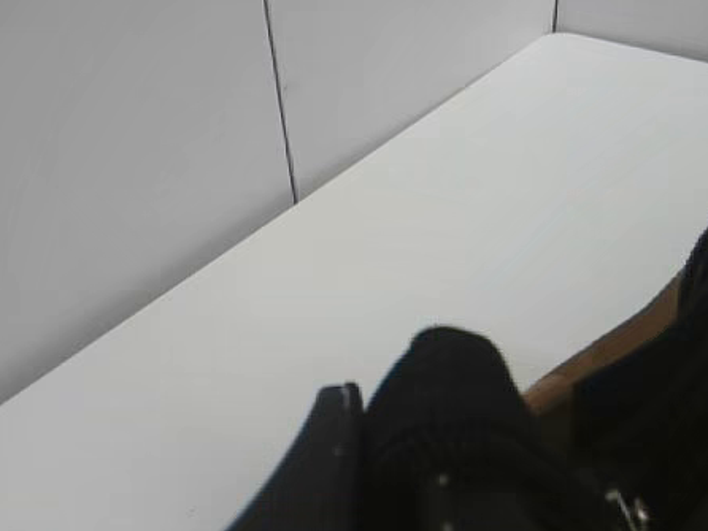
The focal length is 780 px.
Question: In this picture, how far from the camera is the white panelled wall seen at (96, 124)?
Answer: Around 45.8 cm.

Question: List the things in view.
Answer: A white tabletop, pale wall panels with dark seams, dark gripper parts and a brownish strip at the lower right are in view.

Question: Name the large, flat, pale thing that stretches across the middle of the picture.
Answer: A white tabletop

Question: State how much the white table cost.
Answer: Can't tell from the photo

